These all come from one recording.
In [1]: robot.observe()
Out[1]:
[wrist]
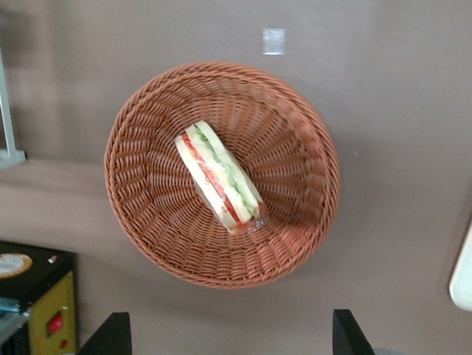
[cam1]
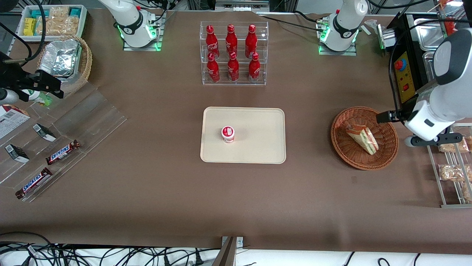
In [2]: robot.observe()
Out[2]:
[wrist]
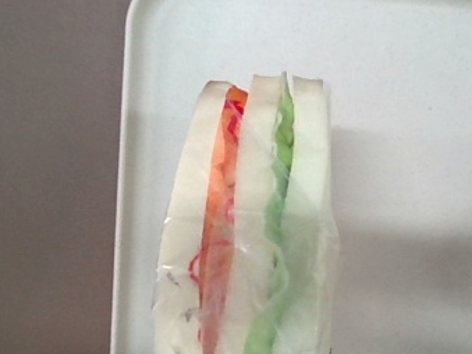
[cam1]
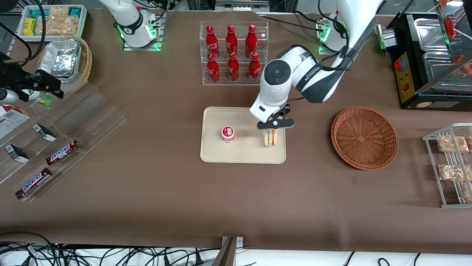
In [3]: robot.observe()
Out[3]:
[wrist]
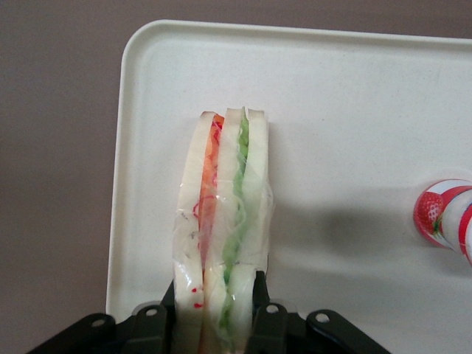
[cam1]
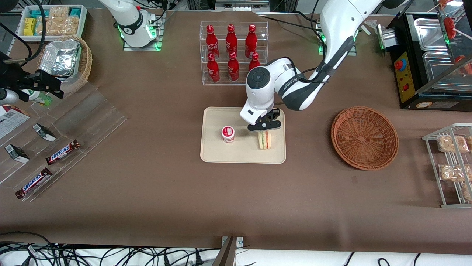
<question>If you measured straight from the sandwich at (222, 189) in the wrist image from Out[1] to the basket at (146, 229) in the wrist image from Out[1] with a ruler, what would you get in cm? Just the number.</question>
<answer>16.2</answer>
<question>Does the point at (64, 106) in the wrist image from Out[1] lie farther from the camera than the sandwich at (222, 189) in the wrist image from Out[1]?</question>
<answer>yes</answer>
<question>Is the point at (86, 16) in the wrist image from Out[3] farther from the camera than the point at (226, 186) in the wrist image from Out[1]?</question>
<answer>no</answer>
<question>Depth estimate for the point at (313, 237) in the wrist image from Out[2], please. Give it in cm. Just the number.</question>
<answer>15.3</answer>
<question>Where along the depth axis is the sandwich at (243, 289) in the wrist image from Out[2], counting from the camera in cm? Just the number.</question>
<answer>14.1</answer>
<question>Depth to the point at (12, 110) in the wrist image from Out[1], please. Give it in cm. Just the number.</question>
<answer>50.5</answer>
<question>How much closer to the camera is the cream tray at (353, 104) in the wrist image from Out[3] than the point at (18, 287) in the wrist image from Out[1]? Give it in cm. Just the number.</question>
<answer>24.5</answer>
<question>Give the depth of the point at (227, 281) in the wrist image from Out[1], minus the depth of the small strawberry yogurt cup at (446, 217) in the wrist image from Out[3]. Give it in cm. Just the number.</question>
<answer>29.6</answer>
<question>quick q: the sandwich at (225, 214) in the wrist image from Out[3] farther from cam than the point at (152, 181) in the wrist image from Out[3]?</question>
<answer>no</answer>
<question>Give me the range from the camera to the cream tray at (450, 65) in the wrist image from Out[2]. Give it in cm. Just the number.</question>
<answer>26.6</answer>
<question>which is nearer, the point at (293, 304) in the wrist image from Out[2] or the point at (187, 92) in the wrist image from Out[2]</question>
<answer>point at (293, 304) in the wrist image from Out[2]</answer>
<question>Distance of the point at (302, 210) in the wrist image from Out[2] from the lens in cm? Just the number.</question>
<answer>15.8</answer>
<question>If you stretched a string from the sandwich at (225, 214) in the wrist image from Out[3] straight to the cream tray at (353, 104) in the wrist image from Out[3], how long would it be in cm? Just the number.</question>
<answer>13.2</answer>
